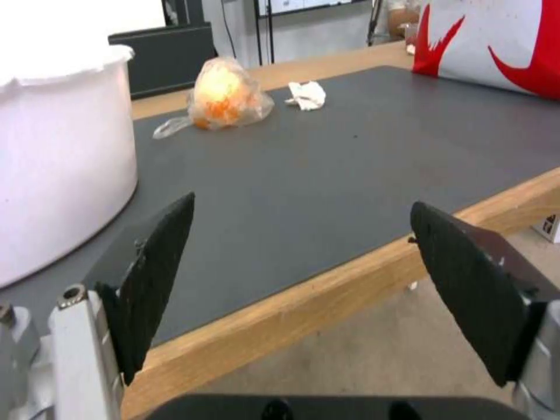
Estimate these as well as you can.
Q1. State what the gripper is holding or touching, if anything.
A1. Nothing, it's empty

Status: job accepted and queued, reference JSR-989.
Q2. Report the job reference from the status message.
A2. JSR-989

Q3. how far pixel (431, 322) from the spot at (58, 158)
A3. 1237 mm

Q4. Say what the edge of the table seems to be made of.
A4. The table's edge seems to be made of light-coloured wood.

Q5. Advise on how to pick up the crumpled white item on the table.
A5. Pinch it gently from above, since it looks light and soft.

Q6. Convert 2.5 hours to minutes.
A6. 2.5 hours is 150 minutes.

